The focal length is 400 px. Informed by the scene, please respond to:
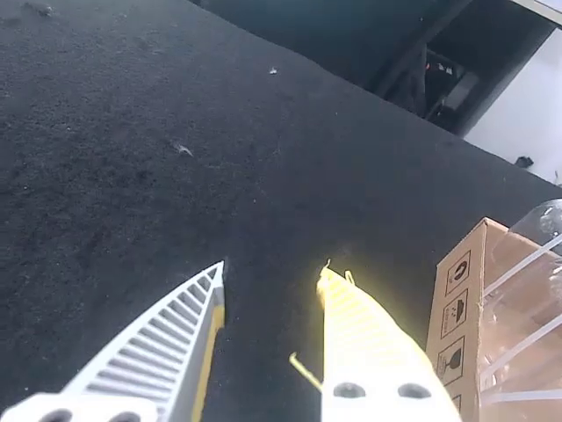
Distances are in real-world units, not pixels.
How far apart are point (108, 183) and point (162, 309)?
153 mm

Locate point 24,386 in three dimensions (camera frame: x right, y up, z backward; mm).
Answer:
(-99, -73, -160)

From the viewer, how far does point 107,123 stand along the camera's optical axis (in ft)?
0.882

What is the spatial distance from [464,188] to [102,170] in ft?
0.961

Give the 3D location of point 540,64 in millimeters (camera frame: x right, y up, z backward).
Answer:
(859, 447, -1266)

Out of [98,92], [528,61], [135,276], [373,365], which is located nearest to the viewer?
[373,365]

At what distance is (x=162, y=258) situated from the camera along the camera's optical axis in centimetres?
21.7

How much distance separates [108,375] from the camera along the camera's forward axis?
0.274ft

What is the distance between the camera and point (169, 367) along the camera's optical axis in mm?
87

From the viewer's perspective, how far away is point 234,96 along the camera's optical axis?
336 millimetres

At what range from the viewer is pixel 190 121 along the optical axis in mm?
296

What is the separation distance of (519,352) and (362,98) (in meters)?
0.258

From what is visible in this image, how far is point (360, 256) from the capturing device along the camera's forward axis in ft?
0.860

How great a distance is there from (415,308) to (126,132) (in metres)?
0.220

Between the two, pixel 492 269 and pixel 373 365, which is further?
pixel 492 269

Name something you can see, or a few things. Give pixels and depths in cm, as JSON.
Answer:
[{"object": "box", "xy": [461, 308], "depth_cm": 21.8}]

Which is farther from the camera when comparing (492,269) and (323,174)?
(323,174)

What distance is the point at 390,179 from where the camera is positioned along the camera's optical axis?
12.88 inches
